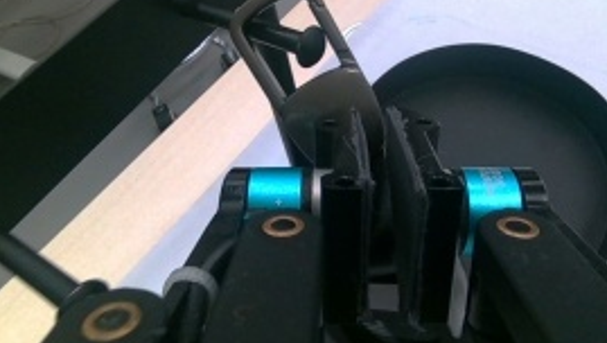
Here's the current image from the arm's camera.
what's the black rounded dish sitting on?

it's sitting on a pale, whitish-lavender surface.

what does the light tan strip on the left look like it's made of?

it looks like it's made of wood.

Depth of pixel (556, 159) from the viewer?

approximately 27.8 cm

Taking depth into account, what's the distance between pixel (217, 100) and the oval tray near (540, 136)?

approximately 22.3 cm

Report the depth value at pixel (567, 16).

approximately 33.6 cm

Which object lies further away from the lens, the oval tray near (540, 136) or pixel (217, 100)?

pixel (217, 100)

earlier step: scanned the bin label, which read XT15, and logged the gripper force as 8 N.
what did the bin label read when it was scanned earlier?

the bin label read XT15.

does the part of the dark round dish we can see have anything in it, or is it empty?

looks empty

